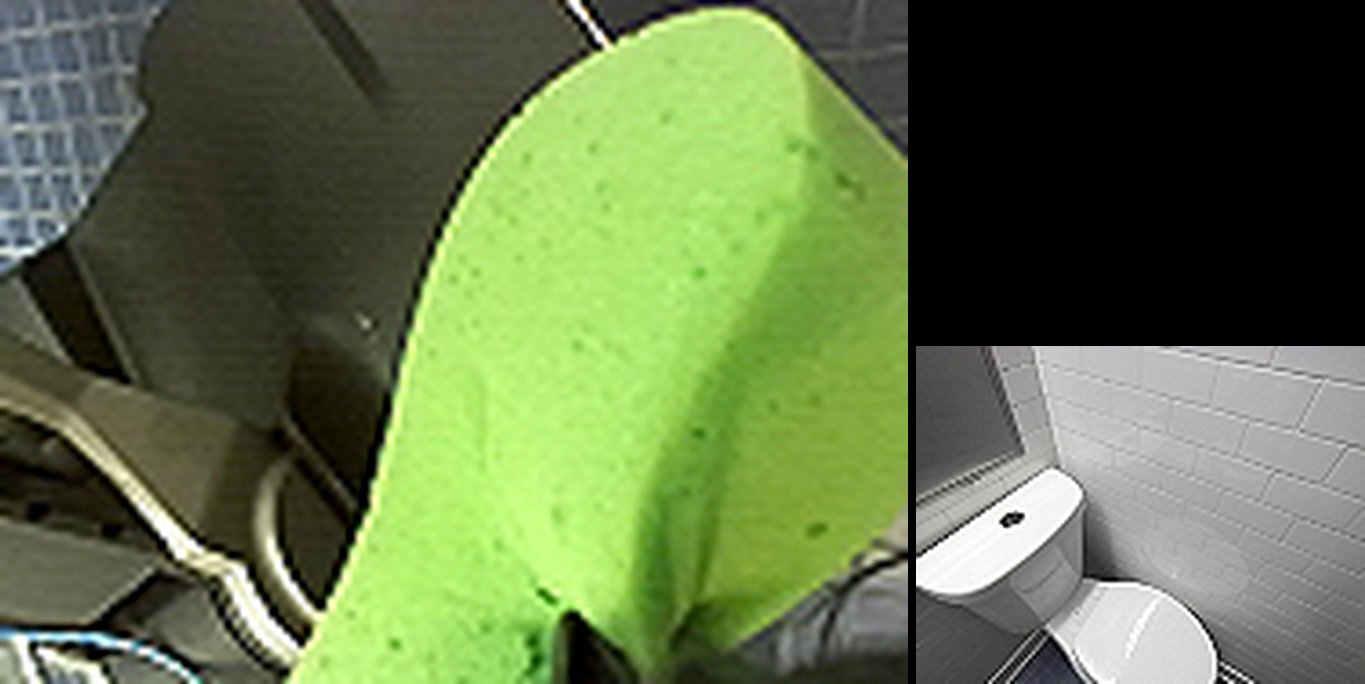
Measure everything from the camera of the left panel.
### Which of pixel (330, 439) and pixel (39, 62) is the camera farther from?
pixel (39, 62)

### Now determine: pixel (76, 83) or pixel (265, 490), which is farther from the camera?
pixel (76, 83)

### What's the z-distance of pixel (497, 76) from the camera in metres?
0.281

### How far away does pixel (388, 250) sit from the point where this was shot in metres?
0.335

### Please report the distance between the lens and pixel (380, 404). [metres]
0.340

### I'd like to know the distance between pixel (380, 404) and pixel (388, 250). [metres]
0.080

